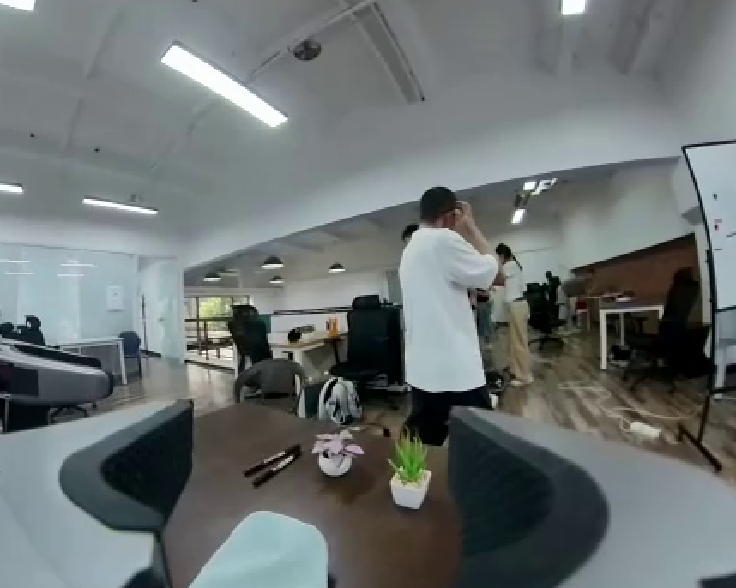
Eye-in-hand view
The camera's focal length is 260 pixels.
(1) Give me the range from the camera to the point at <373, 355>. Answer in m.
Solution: 2.61 meters.
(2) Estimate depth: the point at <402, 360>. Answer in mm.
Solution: 2955 millimeters.
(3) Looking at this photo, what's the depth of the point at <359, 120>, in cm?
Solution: 297 centimeters.
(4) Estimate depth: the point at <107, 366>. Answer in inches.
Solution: 114 inches.
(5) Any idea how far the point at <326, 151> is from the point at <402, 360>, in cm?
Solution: 286 centimeters.
